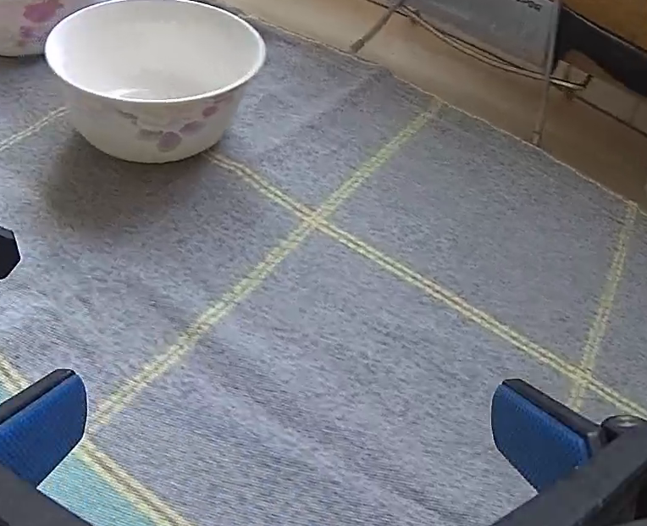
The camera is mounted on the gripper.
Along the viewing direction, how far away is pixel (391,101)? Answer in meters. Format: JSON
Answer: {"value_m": 0.405}
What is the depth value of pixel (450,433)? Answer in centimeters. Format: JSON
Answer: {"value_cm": 24.2}
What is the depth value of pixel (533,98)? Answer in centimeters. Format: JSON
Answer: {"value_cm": 45.2}
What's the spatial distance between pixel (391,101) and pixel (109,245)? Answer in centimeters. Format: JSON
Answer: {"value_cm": 21.7}
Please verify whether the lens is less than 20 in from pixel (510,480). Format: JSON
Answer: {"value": true}
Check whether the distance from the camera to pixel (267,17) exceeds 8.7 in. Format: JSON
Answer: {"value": true}
